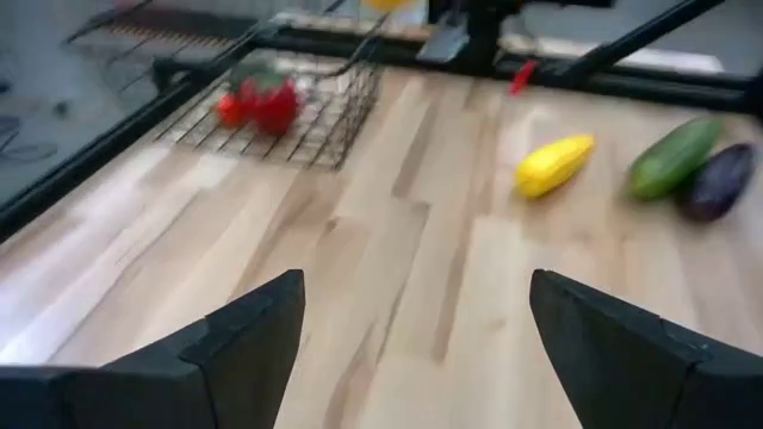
how much distance between gripper fingers and the green cucumber at x=663, y=166
(Unit: metres) A rough figure will do. Answer: 0.37 m
